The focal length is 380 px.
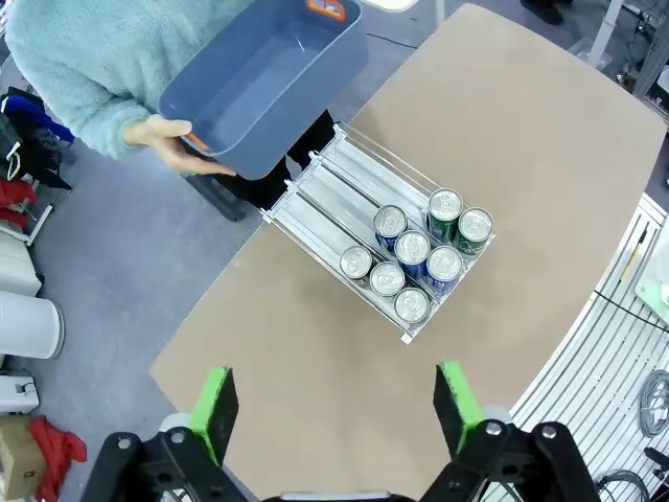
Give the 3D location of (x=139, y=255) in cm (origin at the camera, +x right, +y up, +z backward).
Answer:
(-109.2, -0.8, -190.0)

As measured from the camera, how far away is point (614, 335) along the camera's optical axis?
661 mm

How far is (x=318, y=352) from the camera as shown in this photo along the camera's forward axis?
67.5 cm

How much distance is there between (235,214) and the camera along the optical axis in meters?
1.75

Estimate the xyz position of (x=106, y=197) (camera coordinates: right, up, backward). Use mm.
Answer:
(-1471, 365, -2081)

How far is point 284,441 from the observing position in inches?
25.61

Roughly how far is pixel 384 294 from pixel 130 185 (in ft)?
6.76

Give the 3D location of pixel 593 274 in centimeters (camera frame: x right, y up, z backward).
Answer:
(47.8, -3.8, -58.4)

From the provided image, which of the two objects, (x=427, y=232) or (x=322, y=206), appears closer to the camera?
(x=427, y=232)

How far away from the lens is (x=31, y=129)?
1.78m

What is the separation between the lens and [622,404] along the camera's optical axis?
2.026 feet

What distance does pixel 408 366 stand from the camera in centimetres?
63.2

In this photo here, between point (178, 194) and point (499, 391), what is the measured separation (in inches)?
73.40

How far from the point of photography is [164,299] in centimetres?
179.9

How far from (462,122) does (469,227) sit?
300 millimetres

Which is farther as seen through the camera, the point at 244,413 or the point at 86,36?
the point at 244,413

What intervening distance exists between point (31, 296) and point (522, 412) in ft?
9.09

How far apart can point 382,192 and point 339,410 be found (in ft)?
1.36

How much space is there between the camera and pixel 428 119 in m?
0.72

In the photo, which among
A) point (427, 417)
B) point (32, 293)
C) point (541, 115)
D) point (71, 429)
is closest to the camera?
point (427, 417)

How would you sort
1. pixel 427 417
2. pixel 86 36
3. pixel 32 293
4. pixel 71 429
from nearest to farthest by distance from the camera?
pixel 86 36, pixel 427 417, pixel 71 429, pixel 32 293

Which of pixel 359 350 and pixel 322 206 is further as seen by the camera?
pixel 322 206

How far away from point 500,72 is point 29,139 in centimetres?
256.1
